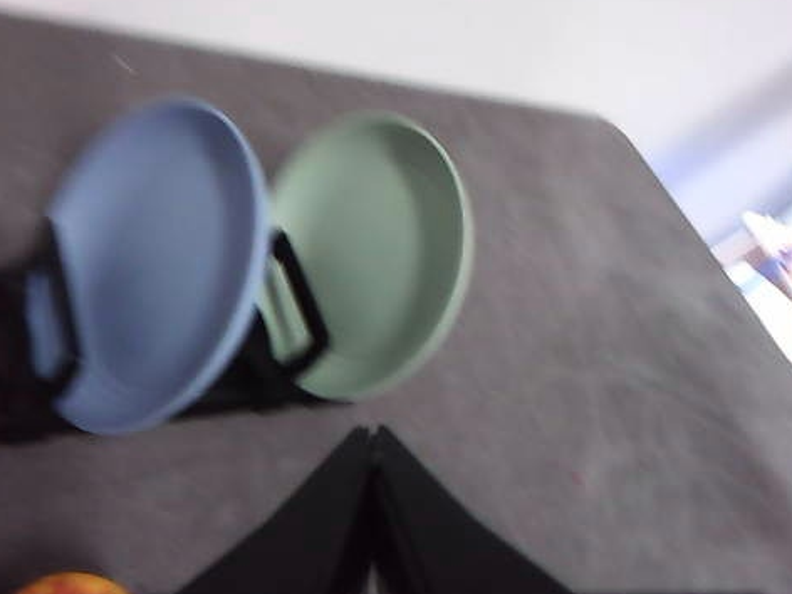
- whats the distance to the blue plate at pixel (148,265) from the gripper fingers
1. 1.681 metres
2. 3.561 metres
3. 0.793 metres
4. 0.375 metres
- 4.
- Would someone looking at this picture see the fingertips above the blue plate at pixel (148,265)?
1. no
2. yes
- 1.
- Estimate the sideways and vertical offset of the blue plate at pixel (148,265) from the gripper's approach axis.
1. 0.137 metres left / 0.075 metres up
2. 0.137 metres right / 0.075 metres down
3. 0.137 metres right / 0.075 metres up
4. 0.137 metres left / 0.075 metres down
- 4.
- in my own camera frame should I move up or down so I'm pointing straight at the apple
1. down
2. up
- 1.
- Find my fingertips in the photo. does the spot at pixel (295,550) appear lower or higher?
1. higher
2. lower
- 2.
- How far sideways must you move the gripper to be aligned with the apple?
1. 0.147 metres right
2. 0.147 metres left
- 2.
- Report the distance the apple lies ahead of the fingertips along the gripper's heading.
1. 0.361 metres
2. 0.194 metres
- 2.
